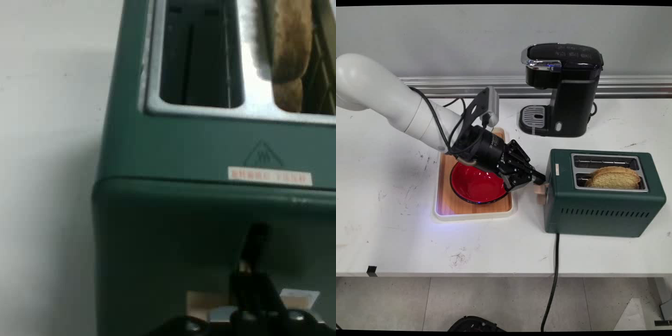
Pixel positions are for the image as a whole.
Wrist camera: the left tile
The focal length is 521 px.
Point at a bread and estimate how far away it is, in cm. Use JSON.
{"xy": [287, 43], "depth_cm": 23.0}
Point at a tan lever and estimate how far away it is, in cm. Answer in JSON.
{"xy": [301, 298], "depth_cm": 23.1}
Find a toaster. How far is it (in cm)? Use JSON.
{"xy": [172, 224], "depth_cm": 19.3}
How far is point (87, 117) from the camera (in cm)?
44.6
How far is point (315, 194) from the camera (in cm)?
18.6
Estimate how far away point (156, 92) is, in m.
0.216
